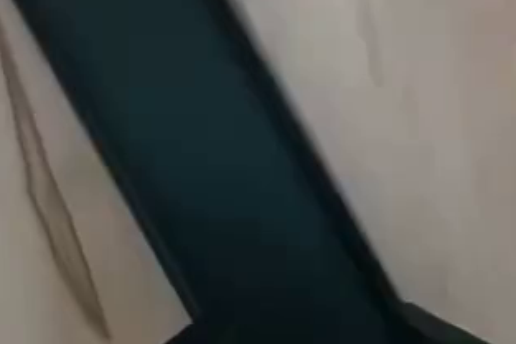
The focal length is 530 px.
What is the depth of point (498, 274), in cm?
15.8
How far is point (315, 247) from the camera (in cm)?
15.2
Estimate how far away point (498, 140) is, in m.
0.16
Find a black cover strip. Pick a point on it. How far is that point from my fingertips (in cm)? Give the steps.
Where the fingertips would meet: pixel (316, 319), depth ≈ 10.9 cm
Black cover strip: pixel (272, 272), depth ≈ 15.0 cm
Ahead = object depth − fingertip depth = 15.0 − 10.9 = 4.1 cm
Right of the fingertips ≈ -0.8 cm
Down from the fingertips ≈ -0.6 cm
Total distance = √(ahead² + right² + down²) = √(4.1² + (-0.8)² + (-0.6)²) = 4.2 cm
